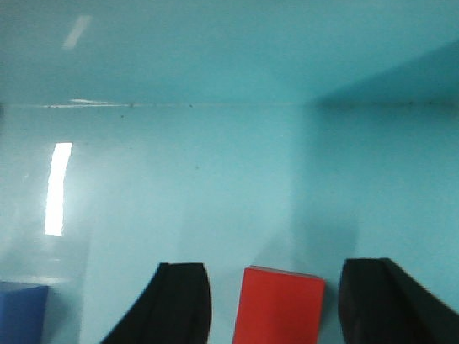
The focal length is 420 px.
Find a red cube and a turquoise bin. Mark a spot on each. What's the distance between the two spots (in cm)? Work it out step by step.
Red cube: at (278, 314), depth ~ 16.1 cm
Turquoise bin: at (252, 54), depth ~ 16.6 cm
Gap across the image ~ 10.3 cm
Depth gap = 16.6 - 16.1 = 0.5 cm
Total distance = sqrt(gap across the image**2 + depth gap**2) = sqrt(10.3**2 + 0.5**2) = 10.3 cm
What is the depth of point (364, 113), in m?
0.201
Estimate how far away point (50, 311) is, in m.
0.200
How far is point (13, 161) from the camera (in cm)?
21.2
